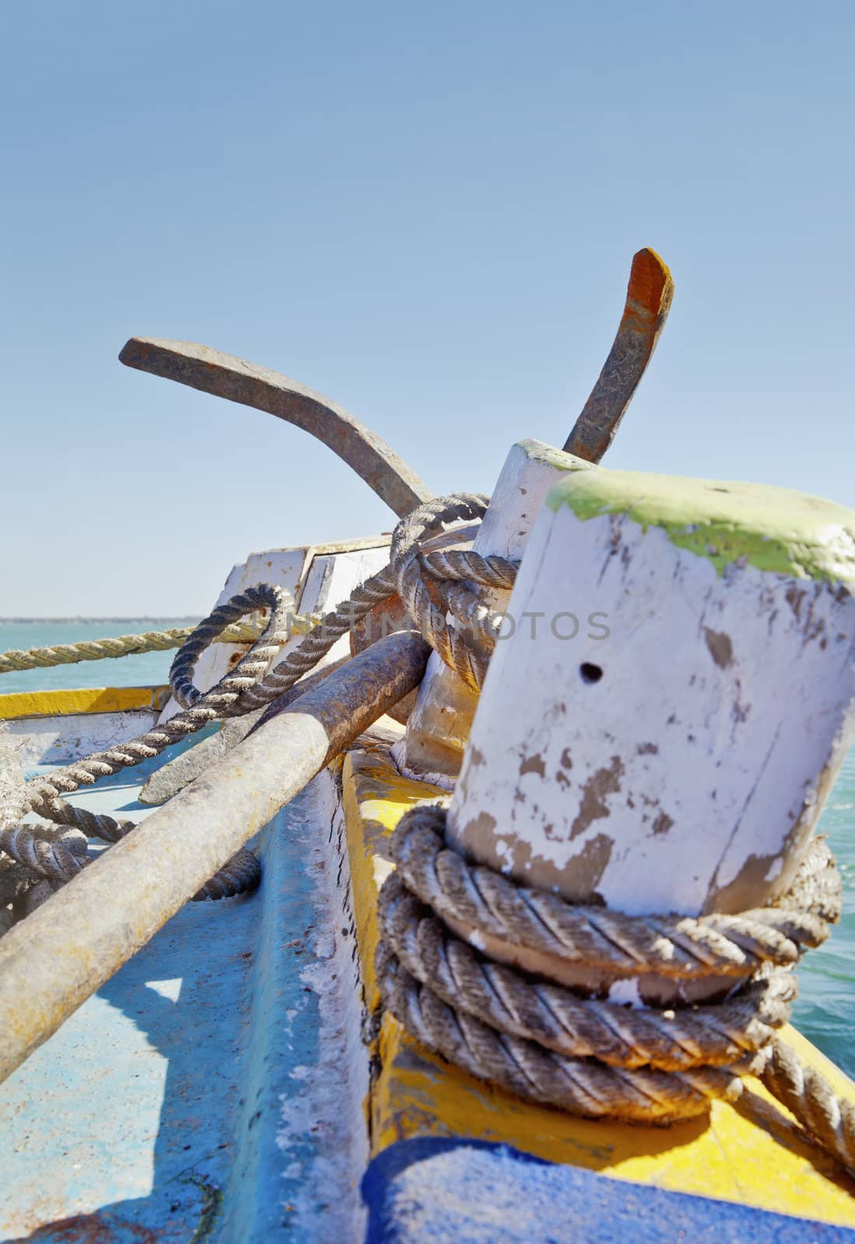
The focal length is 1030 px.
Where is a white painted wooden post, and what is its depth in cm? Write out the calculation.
Position in the image: (503, 540)
Endpoints: (421, 769), (543, 443)
Span in pixels = sqrt((543 - 421)^2 + (769 - 443)^2) = 348 px
Physical span: about 28.5 cm
Distance = focal length * physical span / span in pixels = 1030 * 28.5 / 348 = 84.4 cm
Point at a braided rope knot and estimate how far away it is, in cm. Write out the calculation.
Position in the image: (450, 585)
Endpoints: (431, 503), (475, 690)
Span in pixels = sqrt((475 - 431)^2 + (690 - 503)^2) = 192 px
Physical span: about 15.7 cm
Distance = focal length * physical span / span in pixels = 1030 * 15.7 / 192 = 84.2 cm
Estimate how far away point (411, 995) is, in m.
0.51
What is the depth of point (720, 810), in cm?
47.1
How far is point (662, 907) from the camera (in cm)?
48.3
